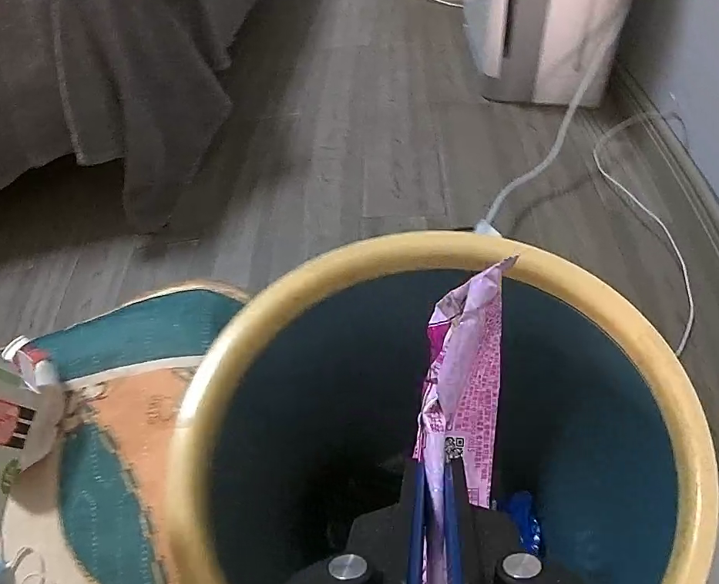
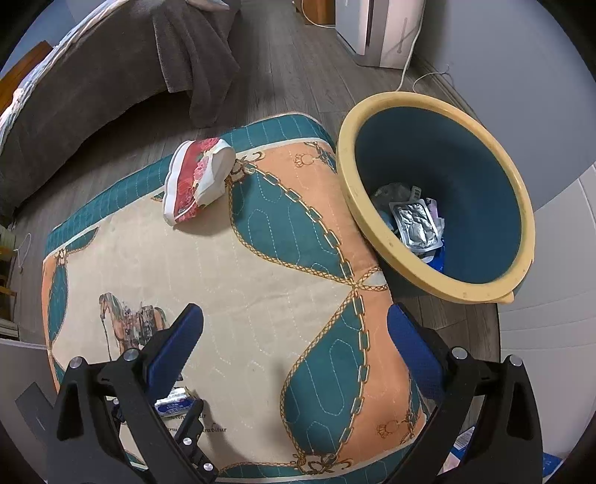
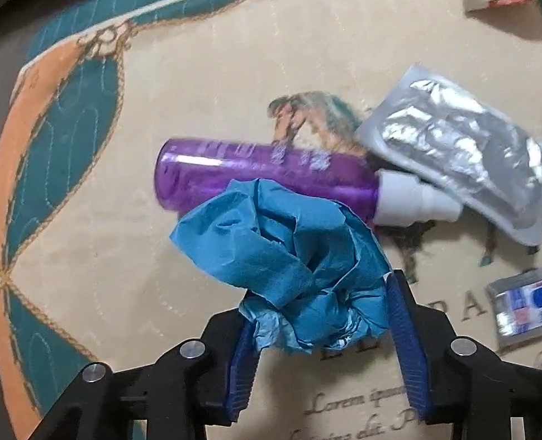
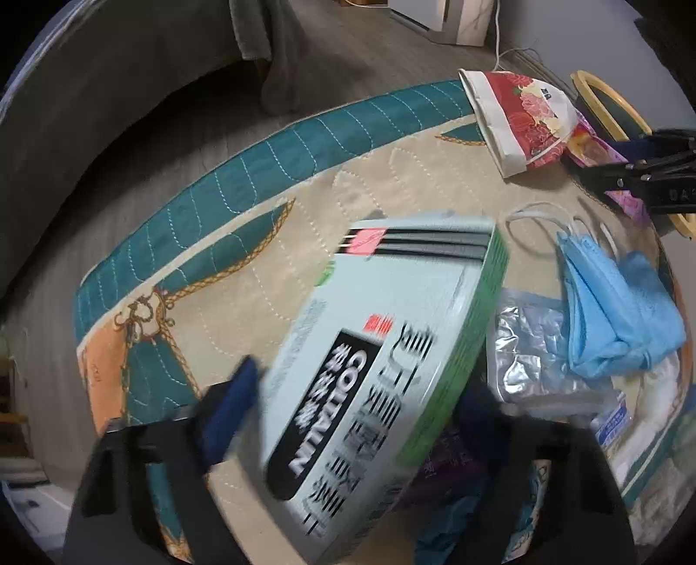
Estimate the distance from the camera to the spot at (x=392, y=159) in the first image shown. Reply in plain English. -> The spot at (x=392, y=159) in the first image shown sits about 28.6 inches away.
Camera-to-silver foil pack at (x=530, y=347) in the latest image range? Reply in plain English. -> Estimated at 4.1 inches.
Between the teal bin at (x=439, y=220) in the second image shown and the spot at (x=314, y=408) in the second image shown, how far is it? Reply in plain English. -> My estimate is 12.9 inches.
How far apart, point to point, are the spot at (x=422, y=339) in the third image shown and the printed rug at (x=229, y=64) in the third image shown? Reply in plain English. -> It's about 6.6 inches.
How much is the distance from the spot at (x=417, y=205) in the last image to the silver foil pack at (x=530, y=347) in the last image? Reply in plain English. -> About 3.7 inches.
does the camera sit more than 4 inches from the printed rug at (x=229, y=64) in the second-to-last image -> Yes.
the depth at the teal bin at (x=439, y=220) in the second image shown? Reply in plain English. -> Approximately 12.6 inches.
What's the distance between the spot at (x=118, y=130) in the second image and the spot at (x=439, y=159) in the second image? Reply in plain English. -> Roughly 42.6 inches in a straight line.
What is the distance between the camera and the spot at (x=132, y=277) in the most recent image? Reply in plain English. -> Somewhere near 5.1 inches.
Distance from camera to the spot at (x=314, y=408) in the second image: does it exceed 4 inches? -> Yes.
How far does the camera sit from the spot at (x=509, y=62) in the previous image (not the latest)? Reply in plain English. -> Roughly 6.0 inches from the viewpoint.
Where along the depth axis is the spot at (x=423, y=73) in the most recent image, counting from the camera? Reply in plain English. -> 20.3 inches or so.
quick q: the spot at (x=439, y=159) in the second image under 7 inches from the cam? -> No.
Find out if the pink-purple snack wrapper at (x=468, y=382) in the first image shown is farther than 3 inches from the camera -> Yes.
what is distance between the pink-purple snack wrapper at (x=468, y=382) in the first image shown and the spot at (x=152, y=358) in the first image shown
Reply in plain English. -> Around 8.3 inches.
